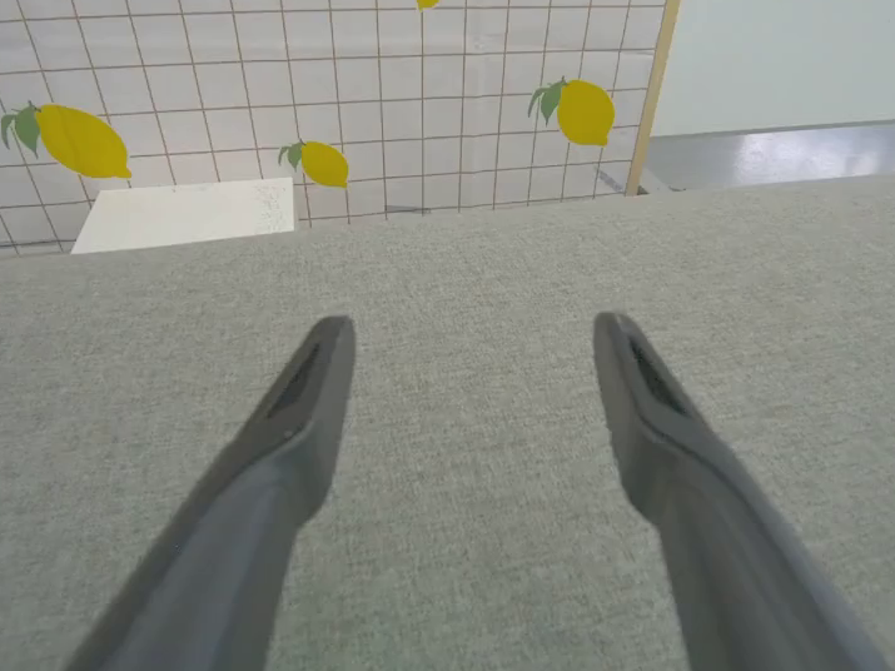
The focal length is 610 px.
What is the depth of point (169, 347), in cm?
19.7
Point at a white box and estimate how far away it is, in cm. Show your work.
Position in the image: (188, 213)
Edges: (84, 222), (294, 204)
Size in pixels = sqrt((294 - 84)^2 + (222 - 204)^2) = 211 px
Real size: about 22.4 cm
Depth = focal length * real size / size in pixels = 610 * 22.4 / 211 = 64.8 cm
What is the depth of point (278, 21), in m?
0.647
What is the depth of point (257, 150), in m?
0.727
